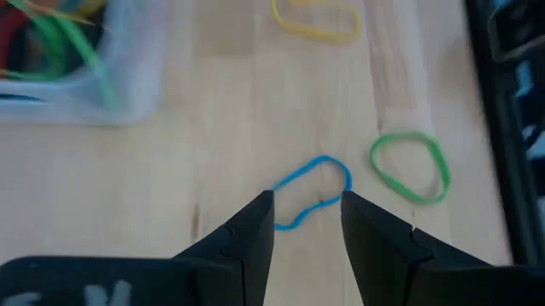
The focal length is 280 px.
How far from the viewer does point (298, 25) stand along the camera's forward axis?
225mm

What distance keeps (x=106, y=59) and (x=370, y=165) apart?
0.660 feet

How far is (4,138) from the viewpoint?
0.616ft

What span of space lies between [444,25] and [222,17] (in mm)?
192

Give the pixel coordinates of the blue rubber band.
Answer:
[311,191]

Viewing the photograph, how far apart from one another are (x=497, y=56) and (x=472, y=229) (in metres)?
0.140

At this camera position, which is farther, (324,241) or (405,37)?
(405,37)

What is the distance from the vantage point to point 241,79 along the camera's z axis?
0.694 ft

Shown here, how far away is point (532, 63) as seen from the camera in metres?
0.203

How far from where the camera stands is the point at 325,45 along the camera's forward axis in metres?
0.224

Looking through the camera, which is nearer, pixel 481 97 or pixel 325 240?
pixel 325 240

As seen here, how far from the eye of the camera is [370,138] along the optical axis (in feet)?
0.696

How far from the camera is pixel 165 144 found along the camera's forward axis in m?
0.197

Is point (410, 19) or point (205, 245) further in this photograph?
point (410, 19)

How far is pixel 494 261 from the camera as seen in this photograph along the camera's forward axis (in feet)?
0.666

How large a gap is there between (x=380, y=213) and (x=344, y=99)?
5.86 inches

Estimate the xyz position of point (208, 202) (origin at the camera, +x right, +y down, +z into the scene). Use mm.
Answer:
(-46, 32, 192)

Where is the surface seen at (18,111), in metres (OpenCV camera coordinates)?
(-0.180, -0.031, 0.192)
